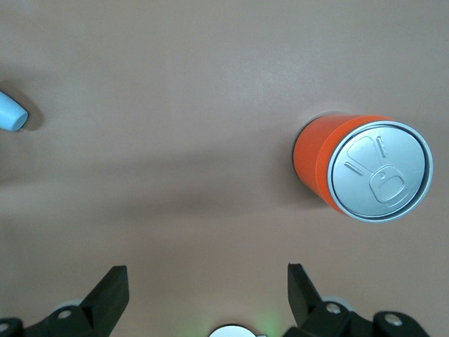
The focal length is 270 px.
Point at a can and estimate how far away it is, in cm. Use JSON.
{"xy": [367, 164], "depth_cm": 42.3}
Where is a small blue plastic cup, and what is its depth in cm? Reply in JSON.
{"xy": [12, 115], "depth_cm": 56.3}
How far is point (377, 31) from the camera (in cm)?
56.4
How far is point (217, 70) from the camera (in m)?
0.58
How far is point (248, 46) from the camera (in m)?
0.57
